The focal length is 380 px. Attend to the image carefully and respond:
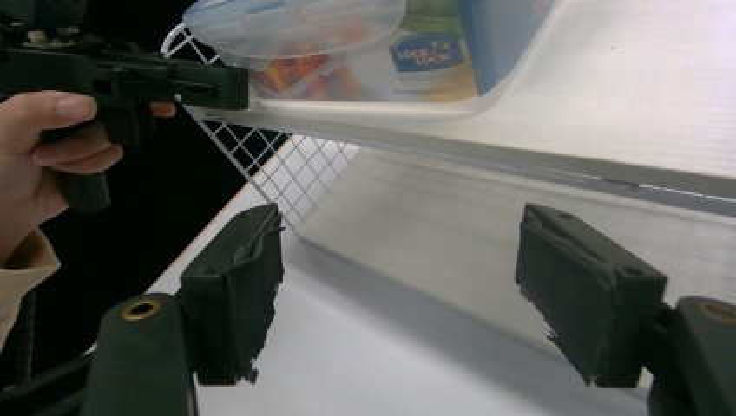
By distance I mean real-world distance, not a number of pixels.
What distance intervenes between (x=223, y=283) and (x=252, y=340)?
0.74 inches

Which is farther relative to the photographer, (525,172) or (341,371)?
(341,371)

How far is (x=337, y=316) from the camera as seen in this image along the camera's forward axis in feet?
1.220

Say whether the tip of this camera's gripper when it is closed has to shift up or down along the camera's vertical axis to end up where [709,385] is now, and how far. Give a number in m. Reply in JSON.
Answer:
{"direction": "down", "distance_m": 0.018}

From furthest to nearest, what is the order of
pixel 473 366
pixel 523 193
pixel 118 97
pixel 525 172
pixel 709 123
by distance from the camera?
pixel 523 193, pixel 473 366, pixel 118 97, pixel 525 172, pixel 709 123

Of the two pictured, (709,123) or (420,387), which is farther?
(420,387)

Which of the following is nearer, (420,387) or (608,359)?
(608,359)

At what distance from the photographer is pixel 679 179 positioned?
10.8 centimetres

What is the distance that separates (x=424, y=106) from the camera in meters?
0.170

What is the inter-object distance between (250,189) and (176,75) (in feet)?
1.227

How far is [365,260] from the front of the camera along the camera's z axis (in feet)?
1.266

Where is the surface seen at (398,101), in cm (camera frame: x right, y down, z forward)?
(1.5, -5.0, 17.7)

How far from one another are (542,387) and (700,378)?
0.806ft

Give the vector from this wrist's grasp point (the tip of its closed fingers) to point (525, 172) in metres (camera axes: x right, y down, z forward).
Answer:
(0.051, -0.020, 0.030)

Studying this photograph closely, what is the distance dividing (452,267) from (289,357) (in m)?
0.179

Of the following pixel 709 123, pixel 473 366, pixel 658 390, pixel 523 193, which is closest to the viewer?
pixel 658 390

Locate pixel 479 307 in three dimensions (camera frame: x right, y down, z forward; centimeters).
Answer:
(9.1, 8.1, 30.3)

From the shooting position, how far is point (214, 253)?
7.6 cm

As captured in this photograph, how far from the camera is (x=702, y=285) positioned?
0.821 feet

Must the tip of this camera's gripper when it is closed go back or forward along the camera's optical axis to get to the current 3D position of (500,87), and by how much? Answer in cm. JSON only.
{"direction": "forward", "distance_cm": 4.7}

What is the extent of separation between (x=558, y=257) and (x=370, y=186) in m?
0.380

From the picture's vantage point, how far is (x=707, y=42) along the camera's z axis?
0.133 meters

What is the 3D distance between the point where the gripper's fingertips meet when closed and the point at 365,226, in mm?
304

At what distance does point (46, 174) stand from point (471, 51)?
0.279m

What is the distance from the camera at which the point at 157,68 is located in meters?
0.216

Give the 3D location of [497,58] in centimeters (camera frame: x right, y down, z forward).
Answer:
(5.2, -6.0, 15.1)

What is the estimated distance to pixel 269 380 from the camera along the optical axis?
1.172 feet
